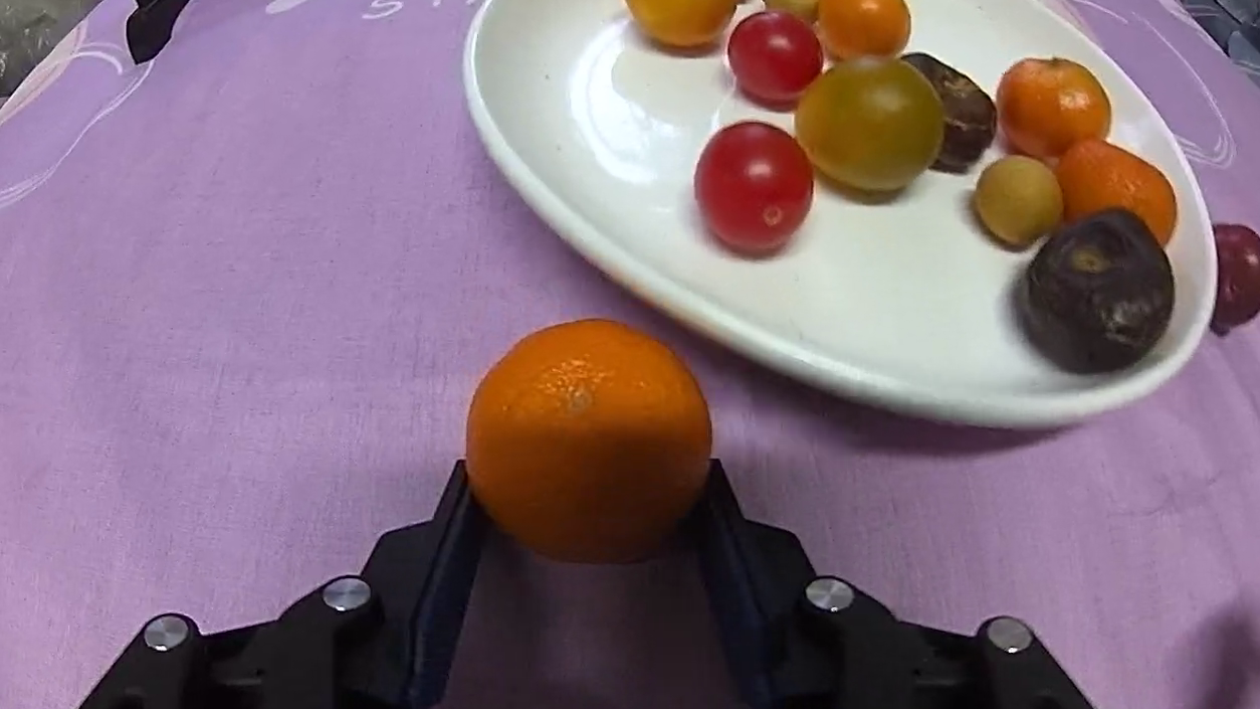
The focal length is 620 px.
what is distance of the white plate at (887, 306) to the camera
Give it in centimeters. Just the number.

14.3

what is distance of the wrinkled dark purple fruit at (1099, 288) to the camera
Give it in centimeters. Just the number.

10.5

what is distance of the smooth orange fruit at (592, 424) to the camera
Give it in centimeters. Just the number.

9.8

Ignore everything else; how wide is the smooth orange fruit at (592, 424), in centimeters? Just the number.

4.3

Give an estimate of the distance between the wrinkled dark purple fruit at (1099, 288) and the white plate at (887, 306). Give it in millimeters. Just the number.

56

